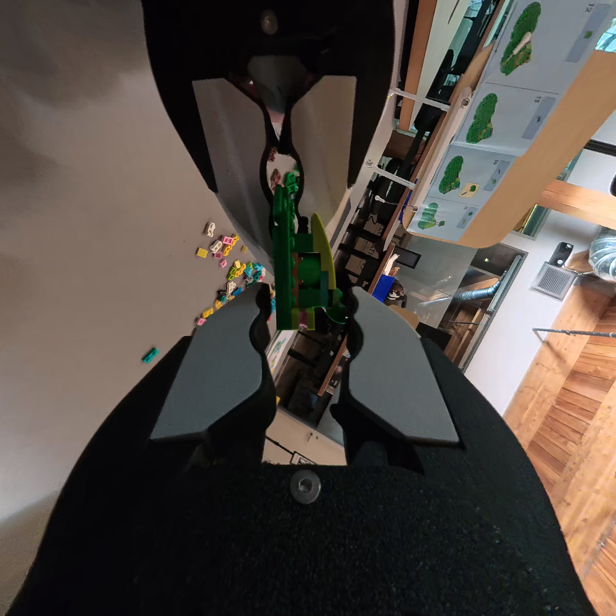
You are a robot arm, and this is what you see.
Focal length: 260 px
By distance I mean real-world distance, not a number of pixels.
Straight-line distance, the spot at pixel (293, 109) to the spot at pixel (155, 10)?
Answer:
Close to 0.054 m.
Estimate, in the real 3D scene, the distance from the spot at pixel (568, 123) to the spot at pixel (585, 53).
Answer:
roughly 0.090 m
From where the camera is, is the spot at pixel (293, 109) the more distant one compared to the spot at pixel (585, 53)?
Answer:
nope
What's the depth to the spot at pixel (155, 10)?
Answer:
Somewhere near 0.090 m.
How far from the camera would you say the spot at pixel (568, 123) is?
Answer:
The depth is 0.422 m.
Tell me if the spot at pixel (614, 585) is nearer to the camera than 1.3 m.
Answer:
nope
